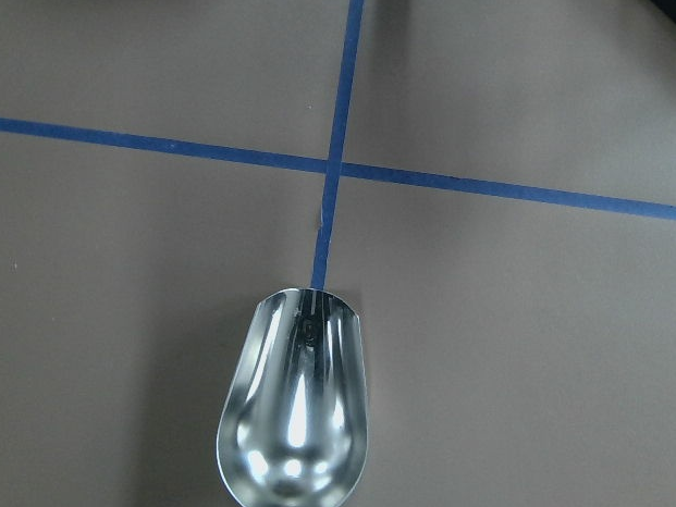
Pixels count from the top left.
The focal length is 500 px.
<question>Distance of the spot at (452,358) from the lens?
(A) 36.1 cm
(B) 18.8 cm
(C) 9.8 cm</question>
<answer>A</answer>
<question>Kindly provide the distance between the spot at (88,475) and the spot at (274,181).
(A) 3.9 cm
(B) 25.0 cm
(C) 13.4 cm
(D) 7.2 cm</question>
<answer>B</answer>
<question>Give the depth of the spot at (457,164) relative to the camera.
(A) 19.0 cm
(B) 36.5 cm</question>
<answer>B</answer>
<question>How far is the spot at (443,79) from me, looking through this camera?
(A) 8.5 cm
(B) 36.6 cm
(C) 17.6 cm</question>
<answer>B</answer>
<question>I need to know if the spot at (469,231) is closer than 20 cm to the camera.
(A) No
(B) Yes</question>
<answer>A</answer>
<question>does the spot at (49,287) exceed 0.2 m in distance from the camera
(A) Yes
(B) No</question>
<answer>A</answer>
